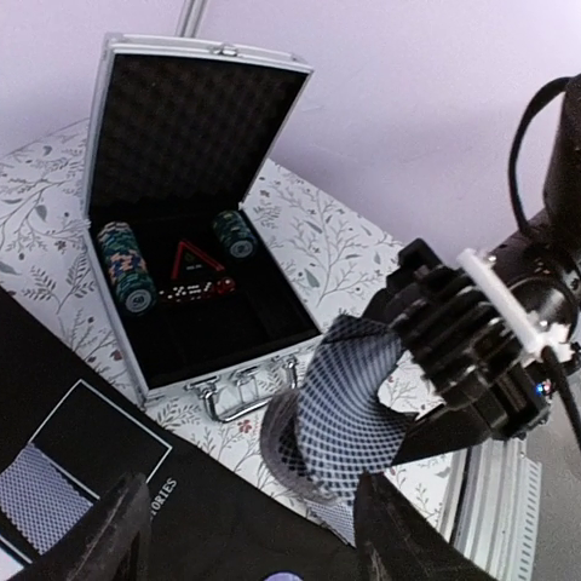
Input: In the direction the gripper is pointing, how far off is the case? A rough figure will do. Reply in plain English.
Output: Roughly 35 centimetres ahead of the tips.
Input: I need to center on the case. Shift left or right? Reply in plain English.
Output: It's left for the case.
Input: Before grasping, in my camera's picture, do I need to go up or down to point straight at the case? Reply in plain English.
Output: It has to go up to point at the case.
